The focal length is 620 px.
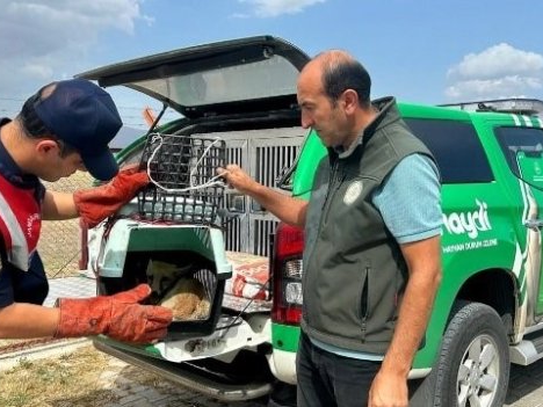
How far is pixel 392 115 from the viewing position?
213 cm

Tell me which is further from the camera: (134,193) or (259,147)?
(259,147)

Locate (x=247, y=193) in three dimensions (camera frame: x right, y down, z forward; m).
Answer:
(-0.11, -0.05, 2.74)

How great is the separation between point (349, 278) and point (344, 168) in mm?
377

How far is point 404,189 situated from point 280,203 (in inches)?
32.9

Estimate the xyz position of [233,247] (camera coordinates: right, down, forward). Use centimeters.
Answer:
(-25, 29, 411)

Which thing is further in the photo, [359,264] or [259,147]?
[259,147]

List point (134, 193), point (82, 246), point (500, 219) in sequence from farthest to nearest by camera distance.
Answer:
point (82, 246) → point (500, 219) → point (134, 193)

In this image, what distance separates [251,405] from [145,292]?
6.98 feet

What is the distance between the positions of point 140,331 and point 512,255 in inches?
89.4

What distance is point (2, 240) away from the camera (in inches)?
68.8

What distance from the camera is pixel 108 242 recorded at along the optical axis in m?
2.78

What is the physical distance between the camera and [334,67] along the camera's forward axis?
2.00 m

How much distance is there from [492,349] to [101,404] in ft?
8.17

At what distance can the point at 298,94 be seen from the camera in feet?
6.82

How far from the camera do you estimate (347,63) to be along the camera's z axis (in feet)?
6.57

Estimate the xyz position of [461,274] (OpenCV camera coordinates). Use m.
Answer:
(0.93, 0.35, 3.07)

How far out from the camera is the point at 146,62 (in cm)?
327

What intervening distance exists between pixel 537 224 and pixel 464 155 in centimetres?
69

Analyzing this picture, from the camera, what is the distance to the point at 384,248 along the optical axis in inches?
78.9

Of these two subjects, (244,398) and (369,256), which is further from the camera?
(244,398)

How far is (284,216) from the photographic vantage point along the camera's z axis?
267 cm

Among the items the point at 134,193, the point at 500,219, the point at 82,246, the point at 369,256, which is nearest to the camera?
the point at 369,256
